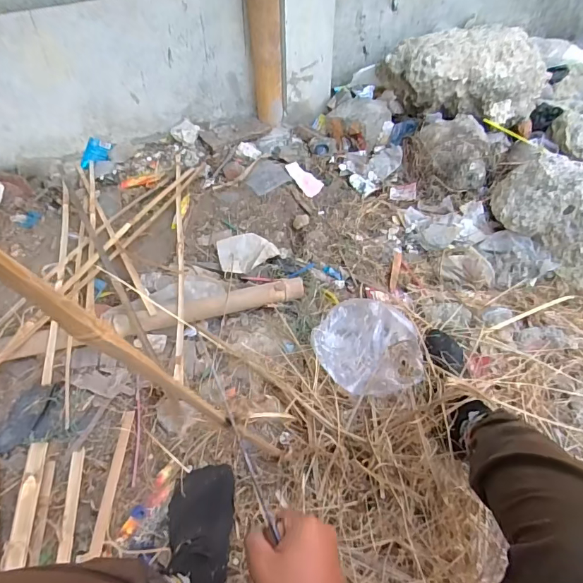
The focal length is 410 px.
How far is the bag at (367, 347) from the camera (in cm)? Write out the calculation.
Endpoints: (312, 348), (422, 348)
True span ≈ 21.6 cm
Span in pixels = 422 - 312 = 110 px
Depth = focal length · true span / span in pixels = 410 · 21.6 / 110 = 80.5 cm
